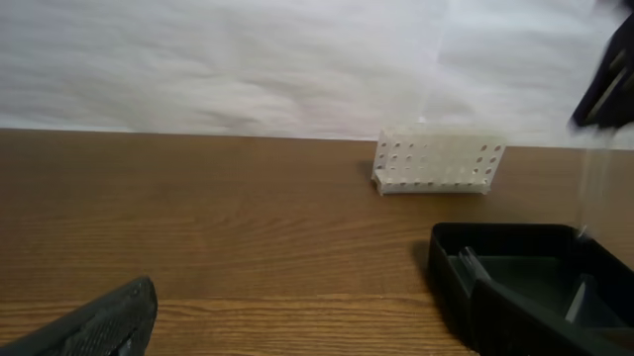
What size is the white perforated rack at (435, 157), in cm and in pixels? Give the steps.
Physical size: about 18.6 cm
Edges: (374, 158), (500, 157)
Size in the image = sqrt((500 - 374)^2 + (158 - 157)^2) = 126 px
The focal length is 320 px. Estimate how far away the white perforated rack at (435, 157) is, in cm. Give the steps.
Distance from the camera = focal length * physical size / size in the image = 320 * 18.6 / 126 = 47.2 cm
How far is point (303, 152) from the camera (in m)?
0.581
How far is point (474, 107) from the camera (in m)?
0.634
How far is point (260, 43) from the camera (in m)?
0.543
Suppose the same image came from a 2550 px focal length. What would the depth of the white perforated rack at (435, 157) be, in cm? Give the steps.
Distance from the camera = focal length * physical size / size in the image = 2550 * 18.6 / 126 = 376.4 cm
